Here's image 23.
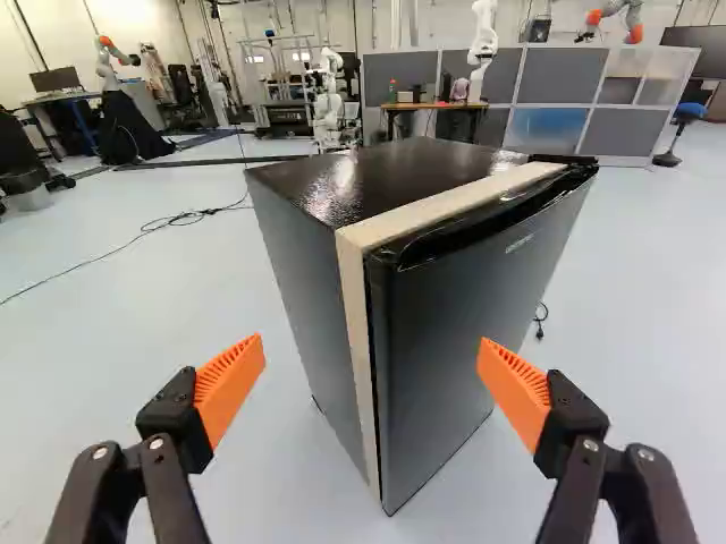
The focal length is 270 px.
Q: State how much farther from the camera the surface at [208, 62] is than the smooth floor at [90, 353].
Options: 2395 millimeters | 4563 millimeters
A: 4563 millimeters
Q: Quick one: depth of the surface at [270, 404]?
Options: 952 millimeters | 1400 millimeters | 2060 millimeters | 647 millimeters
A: 952 millimeters
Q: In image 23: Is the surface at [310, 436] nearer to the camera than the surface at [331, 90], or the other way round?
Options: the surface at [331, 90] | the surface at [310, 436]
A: the surface at [310, 436]
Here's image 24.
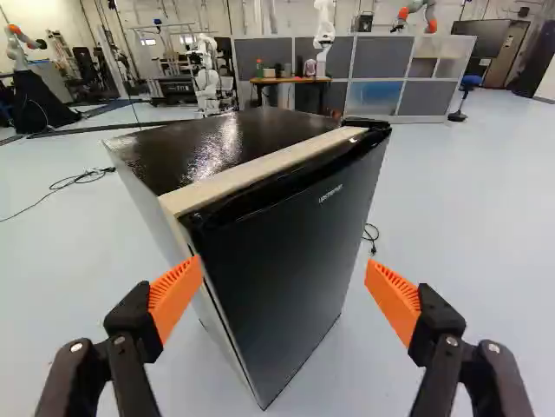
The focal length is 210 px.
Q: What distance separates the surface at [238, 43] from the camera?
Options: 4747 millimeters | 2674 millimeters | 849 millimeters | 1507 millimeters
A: 2674 millimeters
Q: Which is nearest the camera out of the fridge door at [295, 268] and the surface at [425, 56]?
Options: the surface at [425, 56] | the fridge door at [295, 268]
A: the fridge door at [295, 268]
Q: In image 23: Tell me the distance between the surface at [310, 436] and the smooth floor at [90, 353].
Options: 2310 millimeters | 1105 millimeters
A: 1105 millimeters
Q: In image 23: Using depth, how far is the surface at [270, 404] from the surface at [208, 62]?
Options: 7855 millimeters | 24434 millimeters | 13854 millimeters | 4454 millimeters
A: 7855 millimeters
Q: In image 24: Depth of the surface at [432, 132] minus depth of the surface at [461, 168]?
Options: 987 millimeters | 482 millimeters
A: 987 millimeters
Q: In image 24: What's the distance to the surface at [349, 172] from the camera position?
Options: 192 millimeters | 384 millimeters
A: 384 millimeters
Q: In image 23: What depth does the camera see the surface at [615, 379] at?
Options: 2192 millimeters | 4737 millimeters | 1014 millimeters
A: 1014 millimeters
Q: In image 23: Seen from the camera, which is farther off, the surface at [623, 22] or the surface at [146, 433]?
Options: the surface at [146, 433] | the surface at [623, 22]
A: the surface at [623, 22]
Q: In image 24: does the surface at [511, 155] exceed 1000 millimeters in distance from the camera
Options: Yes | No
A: Yes
